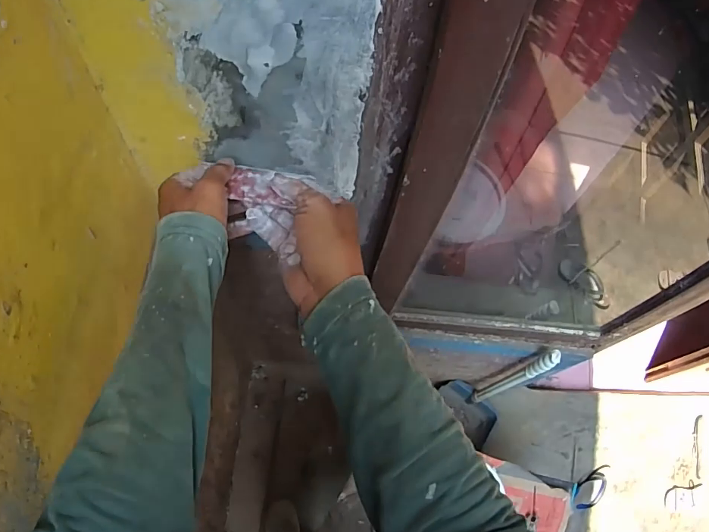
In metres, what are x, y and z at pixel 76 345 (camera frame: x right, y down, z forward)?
(-0.233, 0.066, 0.342)

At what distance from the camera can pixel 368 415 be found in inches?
13.19

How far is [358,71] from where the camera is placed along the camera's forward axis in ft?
1.142

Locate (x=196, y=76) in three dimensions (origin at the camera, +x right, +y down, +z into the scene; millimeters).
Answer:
(-121, -157, 344)

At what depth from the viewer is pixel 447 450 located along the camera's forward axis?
32.3cm

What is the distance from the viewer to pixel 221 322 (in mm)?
919

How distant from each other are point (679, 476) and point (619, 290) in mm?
762

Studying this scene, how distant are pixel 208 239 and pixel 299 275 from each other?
7.8 cm

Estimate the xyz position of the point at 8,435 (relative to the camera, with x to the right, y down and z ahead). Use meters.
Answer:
(-0.232, 0.116, 0.239)

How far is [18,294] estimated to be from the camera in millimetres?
255

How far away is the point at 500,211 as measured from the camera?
116.8 centimetres

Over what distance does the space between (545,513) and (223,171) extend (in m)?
0.992

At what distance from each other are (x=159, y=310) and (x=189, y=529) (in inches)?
6.57

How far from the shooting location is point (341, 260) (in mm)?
360

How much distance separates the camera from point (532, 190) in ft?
5.543

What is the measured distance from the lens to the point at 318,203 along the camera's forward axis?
0.376m
